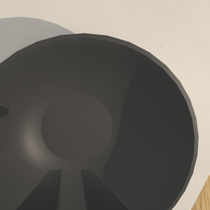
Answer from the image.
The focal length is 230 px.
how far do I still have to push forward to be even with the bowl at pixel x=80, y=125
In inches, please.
3.8 in
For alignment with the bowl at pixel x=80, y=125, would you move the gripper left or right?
right
